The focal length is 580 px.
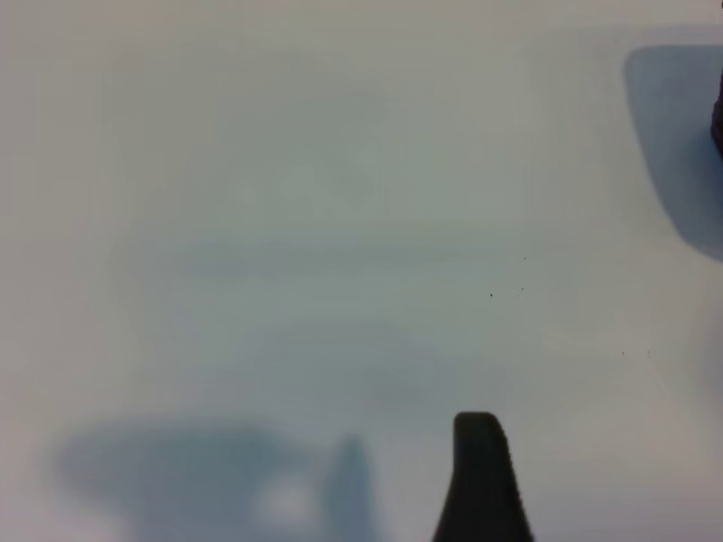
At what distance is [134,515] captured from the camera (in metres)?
0.295

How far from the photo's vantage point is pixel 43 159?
0.374 metres

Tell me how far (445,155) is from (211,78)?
0.170 meters

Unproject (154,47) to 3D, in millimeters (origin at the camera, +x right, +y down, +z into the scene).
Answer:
(-151, -147, 414)

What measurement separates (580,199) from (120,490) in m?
0.312

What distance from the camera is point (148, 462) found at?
304 millimetres

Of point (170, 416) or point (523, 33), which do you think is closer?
point (170, 416)

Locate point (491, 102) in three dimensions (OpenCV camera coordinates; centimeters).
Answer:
(8.5, -10.6, 40.2)

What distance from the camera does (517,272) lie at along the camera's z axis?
35.2 centimetres

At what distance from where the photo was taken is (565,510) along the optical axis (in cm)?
29.3

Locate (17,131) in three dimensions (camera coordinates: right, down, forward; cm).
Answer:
(-22.8, -8.1, 38.2)

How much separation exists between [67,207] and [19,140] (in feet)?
0.205

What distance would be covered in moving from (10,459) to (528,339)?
0.280m

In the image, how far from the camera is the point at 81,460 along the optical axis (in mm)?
303

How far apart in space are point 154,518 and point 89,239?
16.4 cm

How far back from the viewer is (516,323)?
1.110 ft

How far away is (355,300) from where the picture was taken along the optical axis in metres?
0.339

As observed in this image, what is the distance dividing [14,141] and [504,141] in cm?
31.8

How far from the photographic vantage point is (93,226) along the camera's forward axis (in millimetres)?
355
